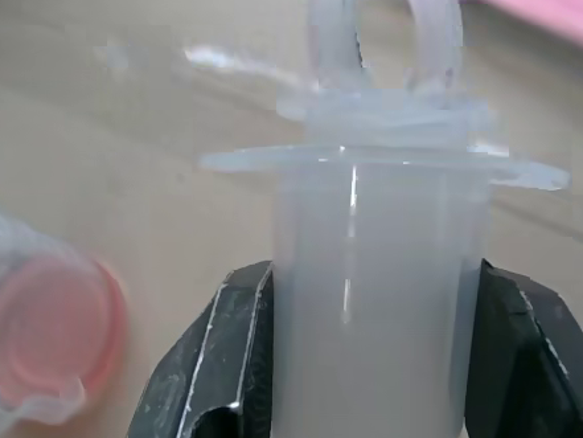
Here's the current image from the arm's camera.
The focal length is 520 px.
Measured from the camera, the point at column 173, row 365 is 65 millimetres away.
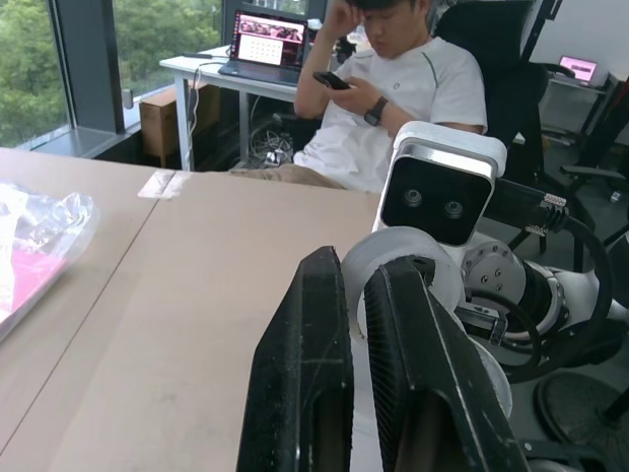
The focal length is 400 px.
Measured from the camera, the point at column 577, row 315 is 293 millimetres away.
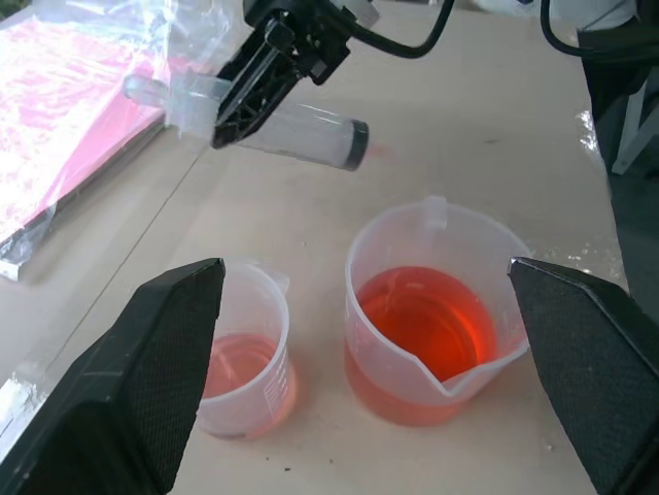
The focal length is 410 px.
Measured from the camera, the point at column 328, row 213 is 338 millimetres away.
